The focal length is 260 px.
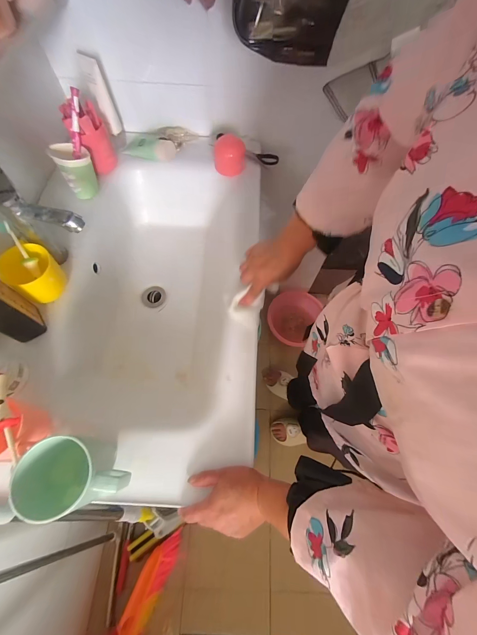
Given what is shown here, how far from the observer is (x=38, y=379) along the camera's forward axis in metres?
0.43

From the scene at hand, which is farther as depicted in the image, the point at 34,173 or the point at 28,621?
the point at 28,621

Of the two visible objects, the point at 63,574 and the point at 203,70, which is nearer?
the point at 203,70

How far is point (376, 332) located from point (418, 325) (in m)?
0.04

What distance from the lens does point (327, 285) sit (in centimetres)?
128.8

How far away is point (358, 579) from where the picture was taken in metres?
0.21

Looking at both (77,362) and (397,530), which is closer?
(397,530)

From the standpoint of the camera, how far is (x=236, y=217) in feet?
2.35

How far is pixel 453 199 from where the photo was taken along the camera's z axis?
0.527ft

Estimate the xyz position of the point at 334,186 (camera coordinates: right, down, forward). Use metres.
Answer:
(0.115, -0.157, 0.312)

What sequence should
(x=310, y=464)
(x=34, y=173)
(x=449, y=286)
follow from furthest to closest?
1. (x=34, y=173)
2. (x=310, y=464)
3. (x=449, y=286)

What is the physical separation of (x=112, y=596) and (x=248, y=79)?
1553 millimetres

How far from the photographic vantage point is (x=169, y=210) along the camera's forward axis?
714 mm

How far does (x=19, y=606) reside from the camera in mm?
604

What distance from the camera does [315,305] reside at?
1317 mm

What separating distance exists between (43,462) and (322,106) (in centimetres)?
90.9

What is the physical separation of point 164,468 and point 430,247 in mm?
415

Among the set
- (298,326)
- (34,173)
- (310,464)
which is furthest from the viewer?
(298,326)

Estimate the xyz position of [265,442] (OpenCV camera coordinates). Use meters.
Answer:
(0.111, 0.516, 1.072)

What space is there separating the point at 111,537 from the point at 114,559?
3.86 inches

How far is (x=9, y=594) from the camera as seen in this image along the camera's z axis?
0.59 meters

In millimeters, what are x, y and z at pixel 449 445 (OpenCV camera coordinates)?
(117, 71, 144)

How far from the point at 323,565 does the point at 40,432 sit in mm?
380
